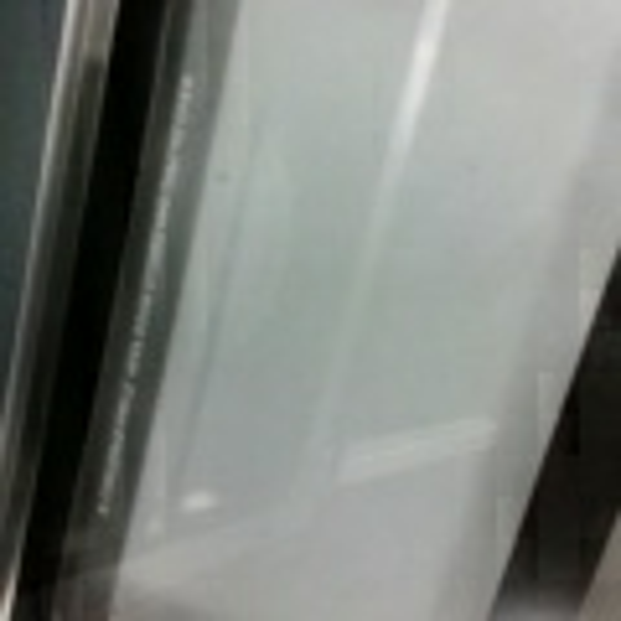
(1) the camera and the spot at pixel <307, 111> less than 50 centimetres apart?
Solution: yep
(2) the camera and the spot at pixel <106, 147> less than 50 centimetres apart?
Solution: yep
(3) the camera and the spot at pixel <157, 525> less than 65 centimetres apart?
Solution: yep
